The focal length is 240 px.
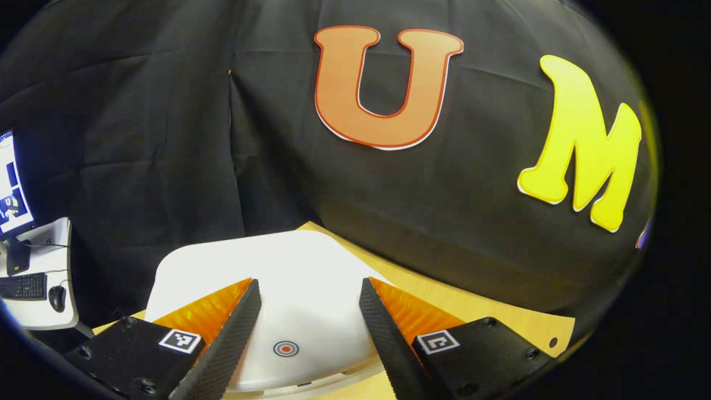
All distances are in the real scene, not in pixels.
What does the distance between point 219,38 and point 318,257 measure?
0.702 m

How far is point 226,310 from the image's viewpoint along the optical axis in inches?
3.78

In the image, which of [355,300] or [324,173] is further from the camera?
[324,173]

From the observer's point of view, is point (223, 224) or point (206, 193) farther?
point (223, 224)

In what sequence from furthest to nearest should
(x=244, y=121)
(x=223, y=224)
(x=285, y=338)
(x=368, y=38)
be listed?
(x=223, y=224), (x=244, y=121), (x=368, y=38), (x=285, y=338)

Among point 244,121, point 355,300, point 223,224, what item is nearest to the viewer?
point 355,300

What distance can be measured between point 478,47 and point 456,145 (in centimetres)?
21.0

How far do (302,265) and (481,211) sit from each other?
1.134 feet

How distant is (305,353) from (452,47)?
0.482 m

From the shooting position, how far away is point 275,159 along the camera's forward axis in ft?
1.888

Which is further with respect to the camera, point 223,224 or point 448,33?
point 223,224

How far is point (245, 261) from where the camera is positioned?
175mm

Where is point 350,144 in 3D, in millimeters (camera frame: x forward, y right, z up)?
(453, -9, 126)

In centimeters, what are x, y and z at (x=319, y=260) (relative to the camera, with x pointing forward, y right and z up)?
(19.1, -2.9, -5.9)

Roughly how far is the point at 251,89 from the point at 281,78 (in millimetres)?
111

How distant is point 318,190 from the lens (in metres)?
0.541

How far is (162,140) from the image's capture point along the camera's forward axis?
0.452 m

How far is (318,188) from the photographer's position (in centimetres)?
53.5

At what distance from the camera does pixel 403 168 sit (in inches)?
16.64

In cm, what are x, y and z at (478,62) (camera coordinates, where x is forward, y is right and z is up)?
(28.7, 22.3, 25.3)

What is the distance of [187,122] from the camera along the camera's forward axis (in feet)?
1.587

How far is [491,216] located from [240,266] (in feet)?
1.337

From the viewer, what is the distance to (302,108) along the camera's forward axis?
46.6 centimetres
